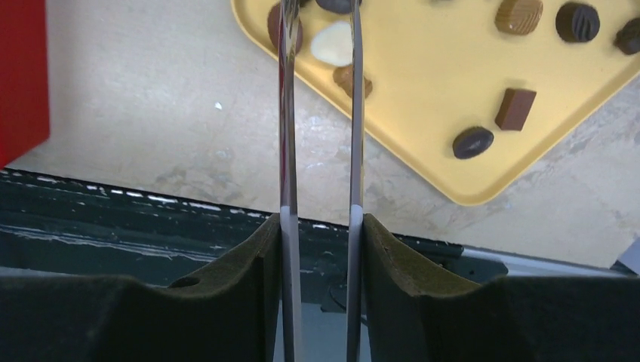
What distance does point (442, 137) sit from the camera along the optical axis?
30.8 cm

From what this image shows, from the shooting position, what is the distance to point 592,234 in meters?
0.402

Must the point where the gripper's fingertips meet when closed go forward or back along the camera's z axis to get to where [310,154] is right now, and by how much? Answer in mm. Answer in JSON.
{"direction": "forward", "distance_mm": 154}

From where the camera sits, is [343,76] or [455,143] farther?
[455,143]

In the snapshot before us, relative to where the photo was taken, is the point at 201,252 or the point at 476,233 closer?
the point at 201,252

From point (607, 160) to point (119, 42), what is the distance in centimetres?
47.3

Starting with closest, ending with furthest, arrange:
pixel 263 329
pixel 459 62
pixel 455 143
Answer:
pixel 263 329, pixel 459 62, pixel 455 143

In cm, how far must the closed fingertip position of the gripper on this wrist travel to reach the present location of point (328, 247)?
21.5

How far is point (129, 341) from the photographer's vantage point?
0.035 meters

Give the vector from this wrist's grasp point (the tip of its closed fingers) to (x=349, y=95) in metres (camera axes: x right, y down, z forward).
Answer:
(0.021, -0.090, 0.118)

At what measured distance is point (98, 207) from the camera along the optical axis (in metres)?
0.302

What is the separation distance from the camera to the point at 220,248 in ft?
1.120

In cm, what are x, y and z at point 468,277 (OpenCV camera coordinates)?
(17.2, 11.0, 39.5)

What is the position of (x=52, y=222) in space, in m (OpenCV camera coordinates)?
(-0.258, 0.034, 0.305)

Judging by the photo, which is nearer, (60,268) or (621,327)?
(621,327)

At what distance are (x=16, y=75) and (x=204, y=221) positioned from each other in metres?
0.175

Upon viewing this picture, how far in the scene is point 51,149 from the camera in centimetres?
27.4

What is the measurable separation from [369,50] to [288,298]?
0.213 m

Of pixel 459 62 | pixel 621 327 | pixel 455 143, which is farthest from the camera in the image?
pixel 455 143

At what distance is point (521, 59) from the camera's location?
10.94 inches

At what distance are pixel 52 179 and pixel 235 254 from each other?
0.943 ft

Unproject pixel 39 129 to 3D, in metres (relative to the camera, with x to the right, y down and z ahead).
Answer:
(-0.222, -0.044, 0.251)

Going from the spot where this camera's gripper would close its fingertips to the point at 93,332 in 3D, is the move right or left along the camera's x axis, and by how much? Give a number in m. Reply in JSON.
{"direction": "left", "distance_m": 0.021}

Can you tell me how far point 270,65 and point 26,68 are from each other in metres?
0.165

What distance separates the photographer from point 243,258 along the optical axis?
9.2 centimetres

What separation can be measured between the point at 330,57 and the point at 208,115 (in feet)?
0.369

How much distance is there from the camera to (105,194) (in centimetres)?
29.7
